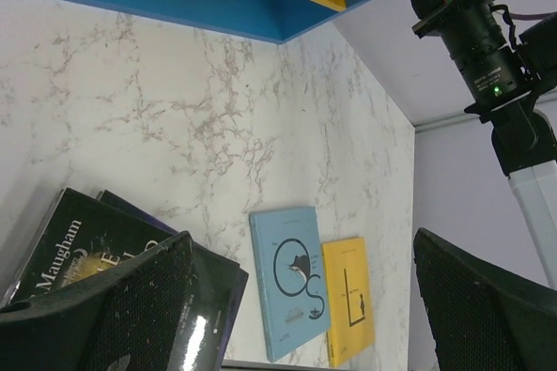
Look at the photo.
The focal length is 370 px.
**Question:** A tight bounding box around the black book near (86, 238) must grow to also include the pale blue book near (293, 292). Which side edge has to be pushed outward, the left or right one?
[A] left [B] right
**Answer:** [B]

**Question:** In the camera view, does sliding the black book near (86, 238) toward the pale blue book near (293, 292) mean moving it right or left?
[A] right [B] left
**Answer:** [A]

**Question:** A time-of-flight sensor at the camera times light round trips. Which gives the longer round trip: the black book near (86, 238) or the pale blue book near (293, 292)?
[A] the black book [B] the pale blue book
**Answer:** [B]

